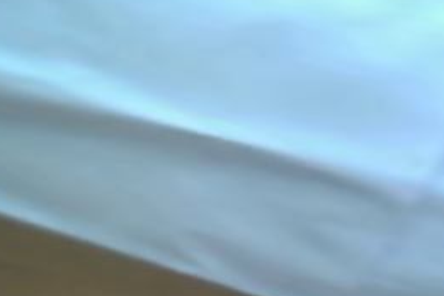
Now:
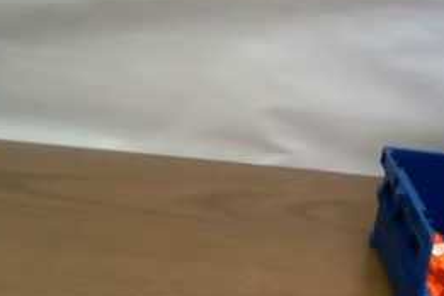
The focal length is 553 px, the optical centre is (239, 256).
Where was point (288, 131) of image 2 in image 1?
[204, 251]
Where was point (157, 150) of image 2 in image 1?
[79, 234]
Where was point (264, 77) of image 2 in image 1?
[190, 204]
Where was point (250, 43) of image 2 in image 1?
[182, 174]
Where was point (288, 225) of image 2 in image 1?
out of view
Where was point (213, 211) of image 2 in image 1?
out of view
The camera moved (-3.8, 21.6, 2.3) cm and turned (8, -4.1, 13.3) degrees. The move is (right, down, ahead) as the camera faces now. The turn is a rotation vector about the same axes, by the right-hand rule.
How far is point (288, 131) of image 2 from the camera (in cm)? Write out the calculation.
In image 1: (204, 251)
Lens distortion: small
Without the rotation = (204, 251) rotated by (-8, 4.1, -13.3) degrees = (252, 332)
Shift in y = 332 − 131 = 201 px
Pixels from centre = 332 − 256 = 76 px
Depth = (focal length × move down − pixels from centre × move ahead) ÷ shift = (553 × 21.6 − 76 × 2.3) ÷ 201 = (11944.8 − 174.8) ÷ 201 = 11770 ÷ 201 = 58.6 cm
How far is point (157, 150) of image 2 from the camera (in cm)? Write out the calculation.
In image 1: (79, 234)
Lens distortion: small
Without the rotation = (79, 234) rotated by (-8, 4.1, -13.3) degrees = (128, 343)
Shift in y = 343 − 150 = 193 px
Pixels from centre = 343 − 256 = 87 px
Depth = (focal length × move down − pixels from centre × move ahead) ÷ shift = (553 × 21.6 − 87 × 2.3) ÷ 193 = (11944.8 − 200.1) ÷ 193 = 11744.7 ÷ 193 = 60.9 cm
